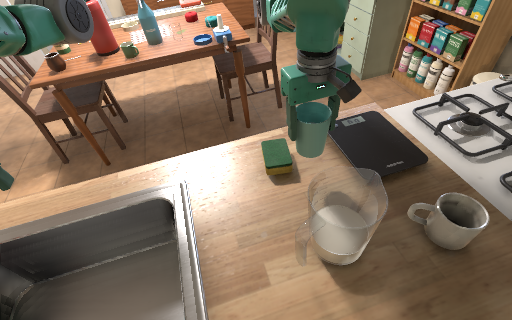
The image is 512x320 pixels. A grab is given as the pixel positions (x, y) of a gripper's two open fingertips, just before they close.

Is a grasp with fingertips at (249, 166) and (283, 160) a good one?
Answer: No

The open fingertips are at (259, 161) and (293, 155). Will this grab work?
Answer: Yes

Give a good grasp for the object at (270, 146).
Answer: [[260, 161], [293, 156]]

